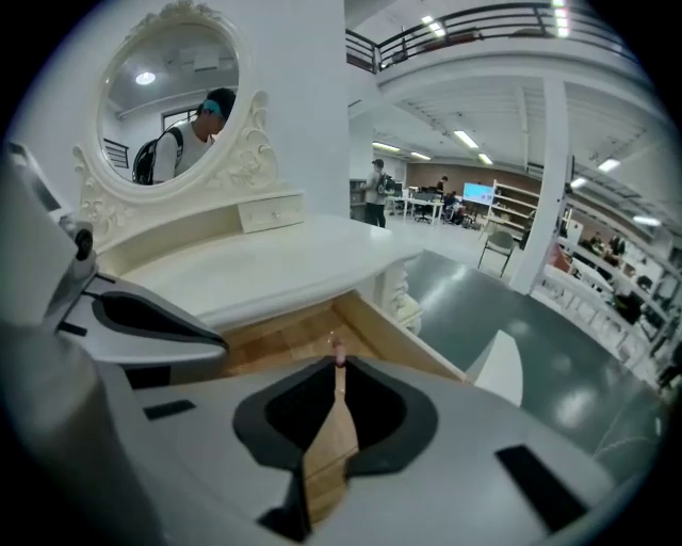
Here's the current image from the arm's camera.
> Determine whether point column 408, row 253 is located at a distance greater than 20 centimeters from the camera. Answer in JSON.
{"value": true}
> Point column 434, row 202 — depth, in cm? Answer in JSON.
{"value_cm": 427.2}
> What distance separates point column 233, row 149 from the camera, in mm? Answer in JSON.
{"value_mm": 331}
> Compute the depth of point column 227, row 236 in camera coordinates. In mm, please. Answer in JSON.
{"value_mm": 369}
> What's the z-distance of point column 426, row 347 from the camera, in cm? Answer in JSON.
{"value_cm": 16.9}
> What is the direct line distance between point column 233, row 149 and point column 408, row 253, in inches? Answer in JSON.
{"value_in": 20.8}
